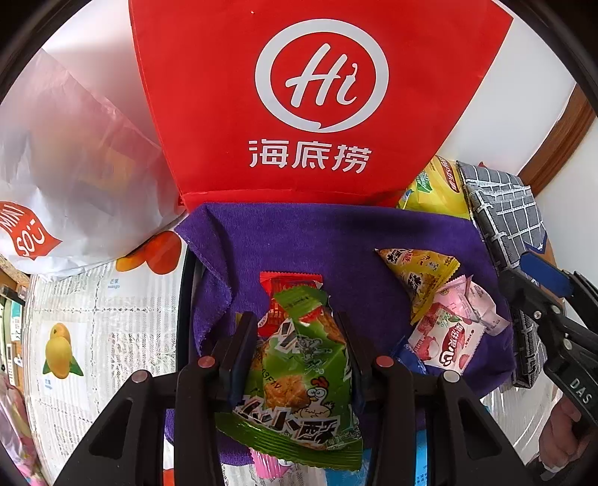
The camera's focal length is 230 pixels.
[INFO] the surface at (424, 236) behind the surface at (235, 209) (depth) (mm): 37
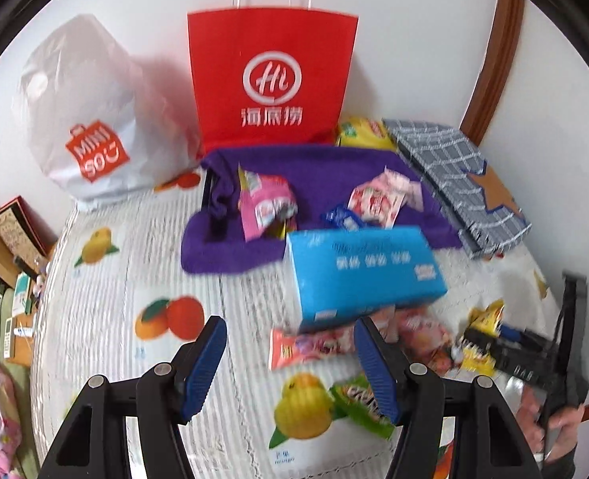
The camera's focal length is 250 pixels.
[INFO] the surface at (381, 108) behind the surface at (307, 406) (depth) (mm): 299
